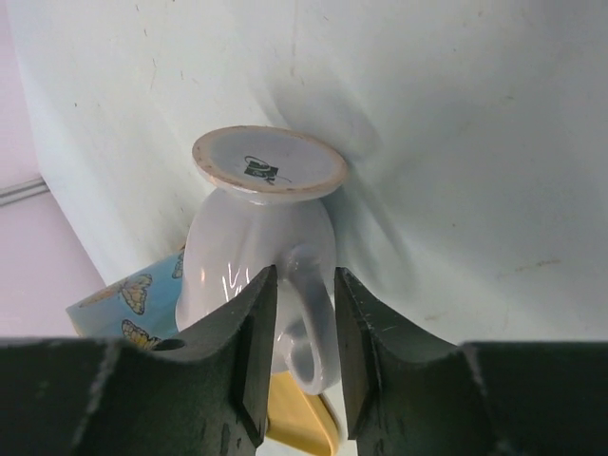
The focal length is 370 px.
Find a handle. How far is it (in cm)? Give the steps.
Position in the image: (307, 346)
Edge pixels: (297, 247), (312, 394)
Span in the image = √((312 − 297)² + (394 − 247)²) = 148 px
Actual span ≈ 6.5 cm
Depth = focal length × actual span ÷ span in the image = 370 × 6.5 ÷ 148 = 16.2 cm
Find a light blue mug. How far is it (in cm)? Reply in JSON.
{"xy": [134, 309], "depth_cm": 24.7}
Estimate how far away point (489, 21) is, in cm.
11.0
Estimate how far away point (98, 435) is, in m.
0.03
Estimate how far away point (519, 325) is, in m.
0.15
